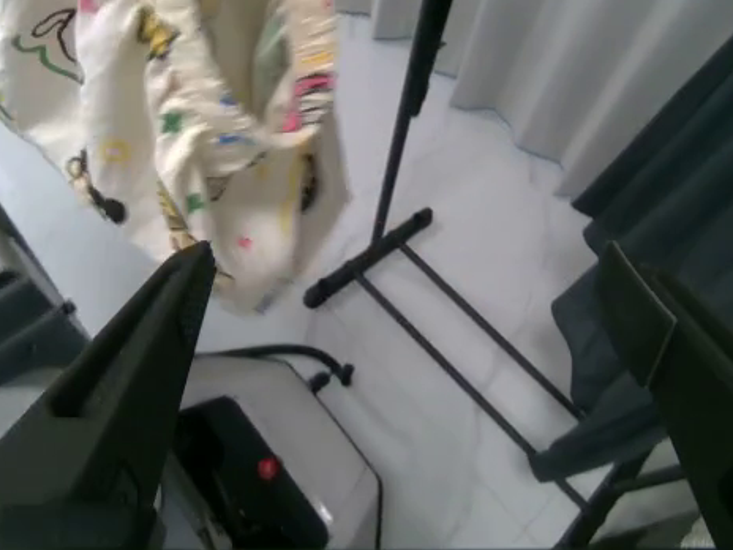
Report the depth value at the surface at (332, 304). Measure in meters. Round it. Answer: 1.18
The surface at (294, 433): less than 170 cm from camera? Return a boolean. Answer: True
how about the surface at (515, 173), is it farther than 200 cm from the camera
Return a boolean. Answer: False
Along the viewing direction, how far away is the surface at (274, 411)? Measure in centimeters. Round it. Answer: 79
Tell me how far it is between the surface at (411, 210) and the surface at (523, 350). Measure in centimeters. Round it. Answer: 45
